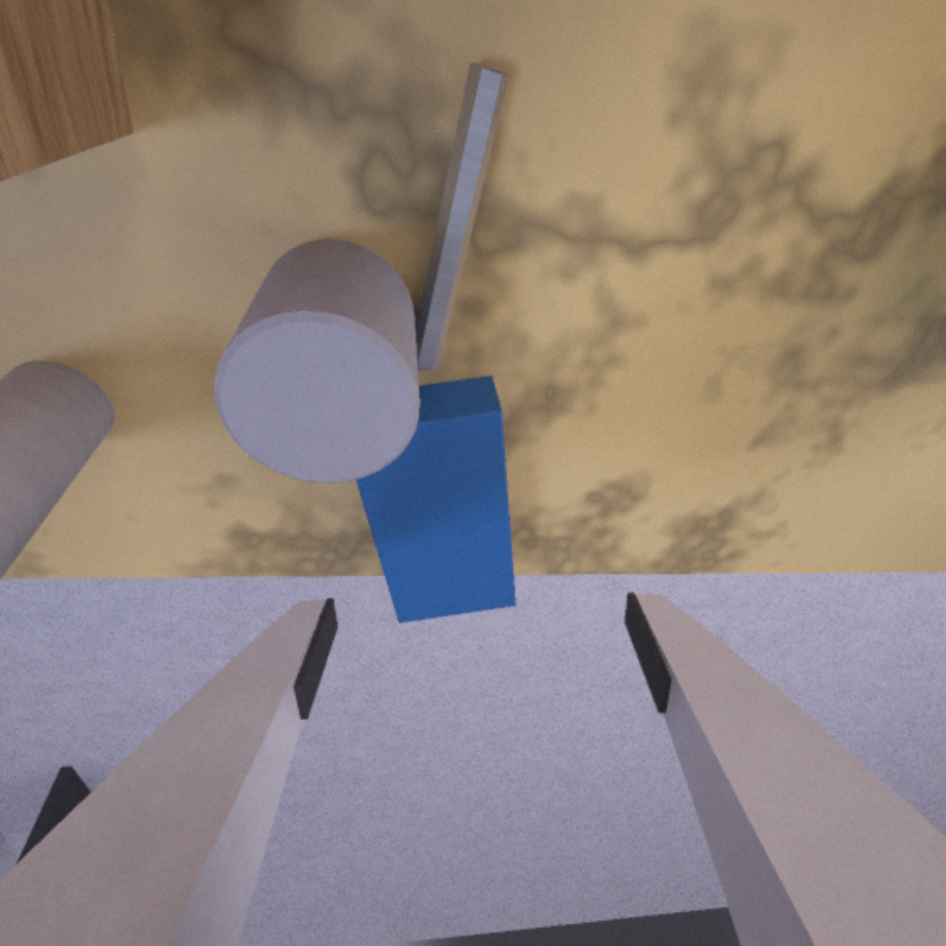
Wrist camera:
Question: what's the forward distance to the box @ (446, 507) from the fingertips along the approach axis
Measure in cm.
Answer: 2.6

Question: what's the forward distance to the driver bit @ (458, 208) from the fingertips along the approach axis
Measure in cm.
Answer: 2.2

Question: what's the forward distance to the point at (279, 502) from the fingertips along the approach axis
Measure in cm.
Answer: 4.3

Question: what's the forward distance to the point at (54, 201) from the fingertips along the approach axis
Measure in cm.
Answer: 1.9

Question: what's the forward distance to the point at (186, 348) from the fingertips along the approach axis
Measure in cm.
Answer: 2.9

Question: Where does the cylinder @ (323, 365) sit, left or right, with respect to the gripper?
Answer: left

